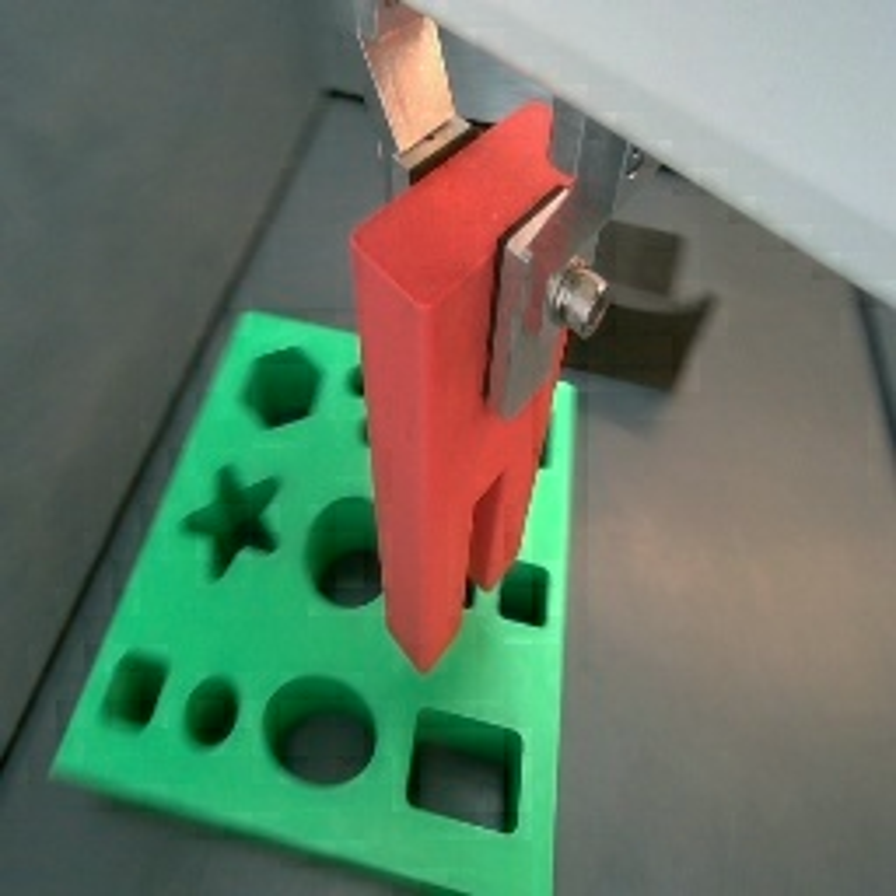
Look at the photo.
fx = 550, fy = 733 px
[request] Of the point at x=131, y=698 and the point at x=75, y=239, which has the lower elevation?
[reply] The point at x=131, y=698 is lower.
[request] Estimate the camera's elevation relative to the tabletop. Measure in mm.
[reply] The camera is at 322 mm.
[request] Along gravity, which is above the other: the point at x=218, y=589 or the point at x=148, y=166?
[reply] It's the point at x=148, y=166.
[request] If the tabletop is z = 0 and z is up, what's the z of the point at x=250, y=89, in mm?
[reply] Its height is 59 mm.
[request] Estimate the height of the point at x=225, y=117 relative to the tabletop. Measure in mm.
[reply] It's 64 mm up.
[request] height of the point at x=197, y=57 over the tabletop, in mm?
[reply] Its height is 101 mm.
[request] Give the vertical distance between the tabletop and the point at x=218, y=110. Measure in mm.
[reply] It's 70 mm up.
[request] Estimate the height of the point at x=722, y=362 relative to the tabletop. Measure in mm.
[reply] Its height is 0 mm.
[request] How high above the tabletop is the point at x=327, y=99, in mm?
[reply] It's 0 mm up.
